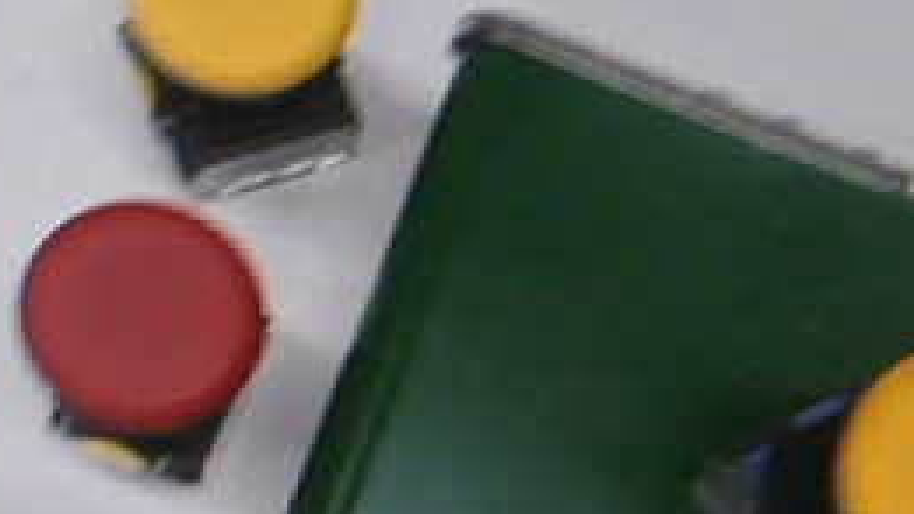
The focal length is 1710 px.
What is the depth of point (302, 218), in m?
0.353
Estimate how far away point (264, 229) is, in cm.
35.1
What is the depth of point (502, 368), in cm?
28.1
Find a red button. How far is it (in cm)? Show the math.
Position in the image: (138, 298)
Edge pixels: (22, 319), (264, 319)
Apparent size = 264 - 22 = 242 px
Actual size ~ 3.7 cm
Depth = focal length * actual size / apparent size = 1710 * 3.7 / 242 = 26.1 cm
